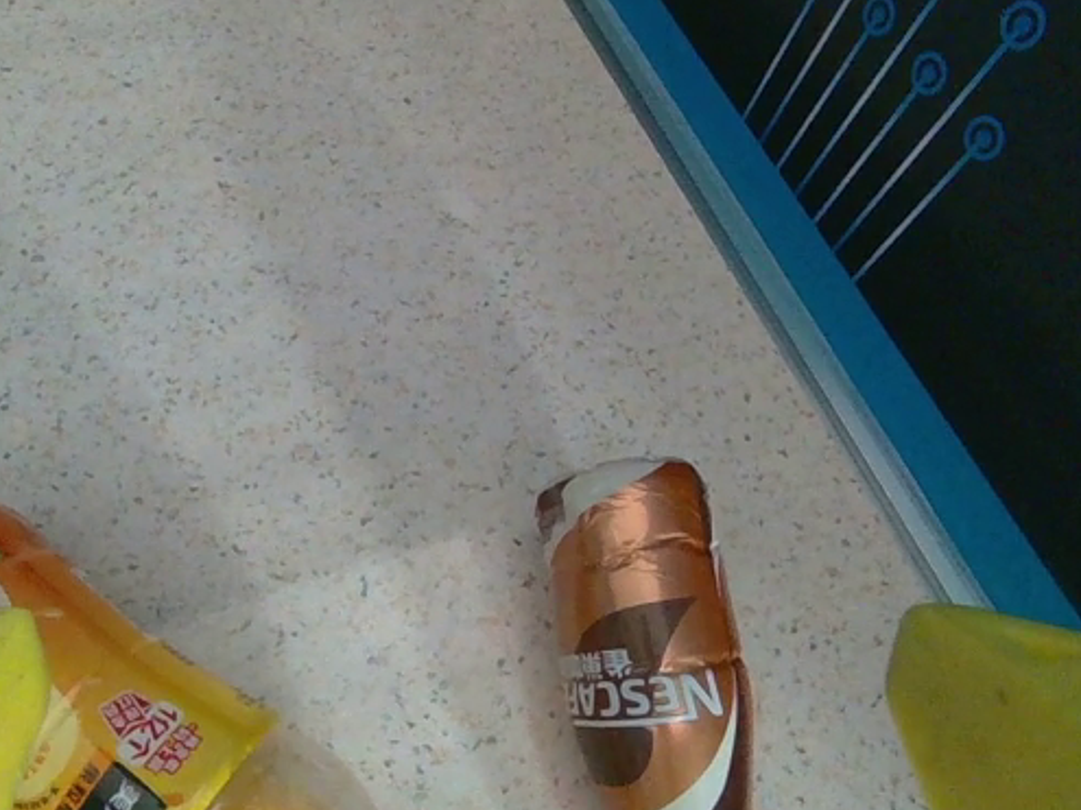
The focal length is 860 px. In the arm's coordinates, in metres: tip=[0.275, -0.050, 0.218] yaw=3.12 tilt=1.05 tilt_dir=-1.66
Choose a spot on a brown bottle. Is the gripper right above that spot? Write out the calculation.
Brown bottle: at (658, 699)
Spot straight below the gripper: (385, 807)
Gap right in the picture ≈ 0.073 m
Gap up in the picture ≈ 0.023 m
Picture right, in the arm's axes = (cos(yaw), sin(yaw)) = (cos(3.12), sin(3.12)) = (-1.000, 0.022)
Picture up, in the arm's axes = (-sin(yaw), cos(yaw)) = (-0.022, -1.000)
Move = gap right × picture right + gap up × picture up = 0.073 × (-1.000, 0.022) + 0.023 × (-0.022, -1.000) = (-0.074, -0.021) m
Goal = tip + move = (0.275, -0.050) + (-0.074, -0.021) = (0.201, -0.071) m
Length of the move = √((-0.074)² + (-0.021)²) = 0.077 m
Lined up (within 0.02 m)? 0.077 ≥ 0.02, so no
